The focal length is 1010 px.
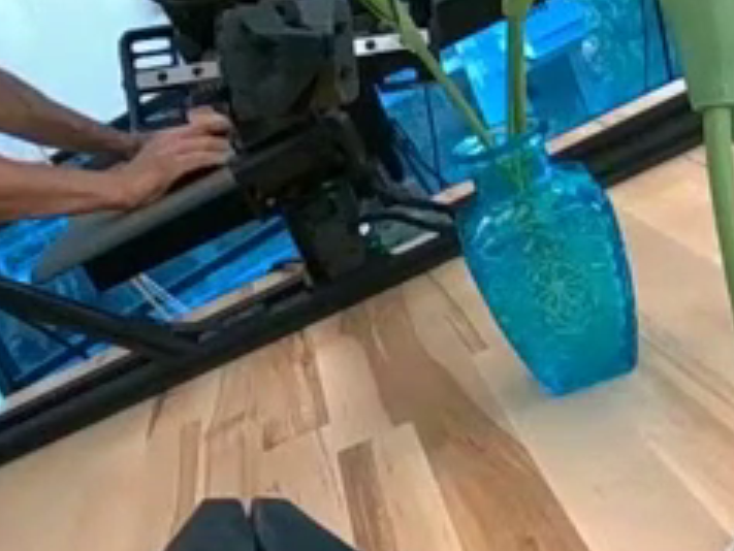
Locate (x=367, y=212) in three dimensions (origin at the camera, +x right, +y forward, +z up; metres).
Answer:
(-0.004, 0.806, 0.048)

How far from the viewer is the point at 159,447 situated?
664mm

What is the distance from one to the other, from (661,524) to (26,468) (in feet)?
1.636

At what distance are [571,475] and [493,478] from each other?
1.44 inches

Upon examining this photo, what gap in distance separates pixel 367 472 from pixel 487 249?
12.9 cm

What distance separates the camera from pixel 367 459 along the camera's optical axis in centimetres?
53.6

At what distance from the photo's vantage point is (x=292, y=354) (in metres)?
0.724

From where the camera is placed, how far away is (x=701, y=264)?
59.1 cm

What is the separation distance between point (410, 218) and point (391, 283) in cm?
5.7

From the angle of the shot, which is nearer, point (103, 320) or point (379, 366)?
point (379, 366)

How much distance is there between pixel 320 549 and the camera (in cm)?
9.0

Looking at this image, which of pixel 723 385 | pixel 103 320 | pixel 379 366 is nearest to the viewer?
pixel 723 385

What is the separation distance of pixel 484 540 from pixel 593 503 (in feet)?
0.149

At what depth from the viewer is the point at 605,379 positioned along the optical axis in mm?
515

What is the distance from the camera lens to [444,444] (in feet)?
1.706

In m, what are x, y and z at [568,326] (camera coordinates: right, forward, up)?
(0.090, 0.495, -0.025)

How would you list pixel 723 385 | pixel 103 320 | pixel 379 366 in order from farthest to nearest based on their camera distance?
pixel 103 320, pixel 379 366, pixel 723 385

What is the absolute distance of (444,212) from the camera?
0.793 metres

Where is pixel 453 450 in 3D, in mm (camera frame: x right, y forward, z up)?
(41, 509, -87)

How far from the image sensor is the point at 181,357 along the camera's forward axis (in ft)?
2.528

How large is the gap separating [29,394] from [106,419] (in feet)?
0.501
